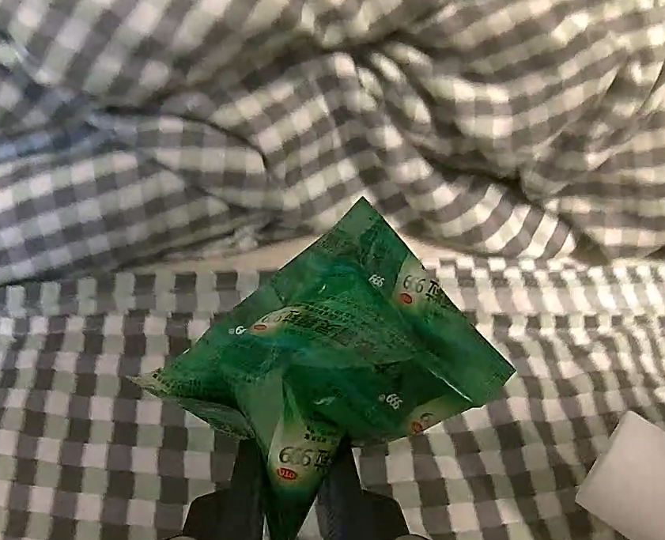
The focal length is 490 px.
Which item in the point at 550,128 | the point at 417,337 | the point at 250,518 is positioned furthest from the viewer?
the point at 550,128

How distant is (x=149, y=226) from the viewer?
0.21 meters

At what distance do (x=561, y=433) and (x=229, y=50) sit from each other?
0.20 metres

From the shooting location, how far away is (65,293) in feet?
0.64

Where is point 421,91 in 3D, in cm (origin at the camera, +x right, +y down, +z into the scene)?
(4.3, -8.6, 22.1)

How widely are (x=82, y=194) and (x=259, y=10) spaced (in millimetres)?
107

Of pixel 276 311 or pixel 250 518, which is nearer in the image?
pixel 250 518

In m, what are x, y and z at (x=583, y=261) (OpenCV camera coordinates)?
(0.140, -0.008, 0.247)

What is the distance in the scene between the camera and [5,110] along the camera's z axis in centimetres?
15.4

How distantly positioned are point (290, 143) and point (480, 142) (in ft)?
0.30

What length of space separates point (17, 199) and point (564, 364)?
0.821 feet

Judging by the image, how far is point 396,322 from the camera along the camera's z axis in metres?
0.11

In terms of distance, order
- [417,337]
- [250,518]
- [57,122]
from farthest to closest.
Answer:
1. [57,122]
2. [417,337]
3. [250,518]

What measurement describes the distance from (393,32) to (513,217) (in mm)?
114

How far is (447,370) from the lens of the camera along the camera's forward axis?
108mm

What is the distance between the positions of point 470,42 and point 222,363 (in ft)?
0.58

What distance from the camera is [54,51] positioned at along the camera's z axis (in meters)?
0.14

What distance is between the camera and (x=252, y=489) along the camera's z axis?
0.09 metres

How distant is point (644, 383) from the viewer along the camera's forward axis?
19.4 centimetres

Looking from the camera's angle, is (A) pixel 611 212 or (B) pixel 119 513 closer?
(B) pixel 119 513

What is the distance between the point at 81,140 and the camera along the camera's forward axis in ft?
0.62

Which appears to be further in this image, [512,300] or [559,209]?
[559,209]

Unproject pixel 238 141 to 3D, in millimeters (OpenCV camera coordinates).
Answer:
(-40, -57, 207)
